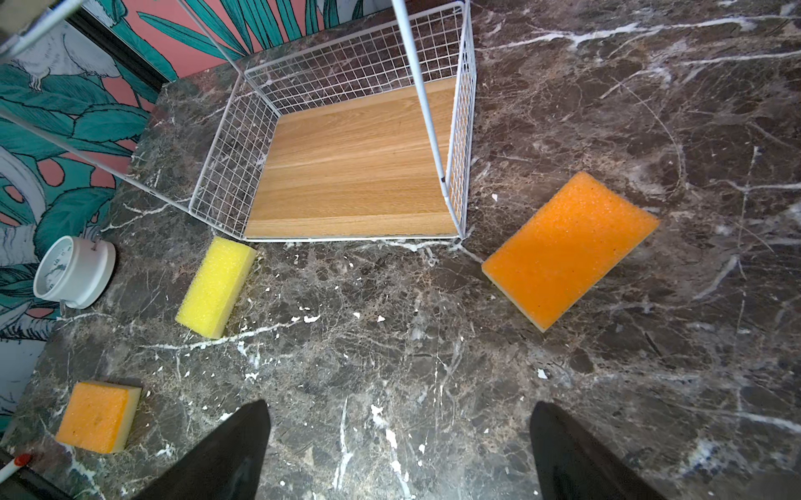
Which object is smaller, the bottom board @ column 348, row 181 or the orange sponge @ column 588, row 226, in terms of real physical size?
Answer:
the orange sponge
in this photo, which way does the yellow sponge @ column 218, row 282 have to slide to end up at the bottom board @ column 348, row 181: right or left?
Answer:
right
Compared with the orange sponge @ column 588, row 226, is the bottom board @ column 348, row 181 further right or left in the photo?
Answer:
left
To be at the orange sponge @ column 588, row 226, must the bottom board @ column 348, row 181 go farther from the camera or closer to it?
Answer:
closer
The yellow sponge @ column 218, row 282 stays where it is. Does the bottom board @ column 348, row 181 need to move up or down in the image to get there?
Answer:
down
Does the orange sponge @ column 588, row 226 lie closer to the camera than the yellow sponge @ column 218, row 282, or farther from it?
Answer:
closer
